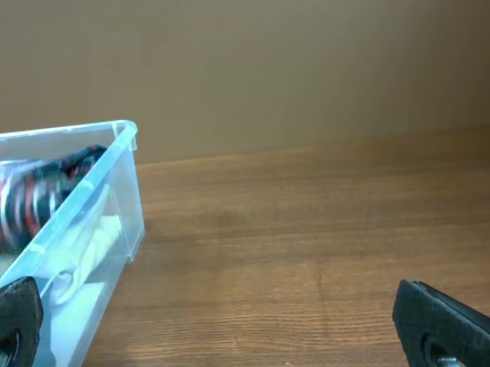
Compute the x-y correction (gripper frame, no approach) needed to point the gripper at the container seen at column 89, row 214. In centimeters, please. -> left: 11.5, down: 9.5
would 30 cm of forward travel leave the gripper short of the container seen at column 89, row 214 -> Nope
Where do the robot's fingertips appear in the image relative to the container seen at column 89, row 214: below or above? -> Below
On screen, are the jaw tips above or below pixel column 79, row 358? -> Above
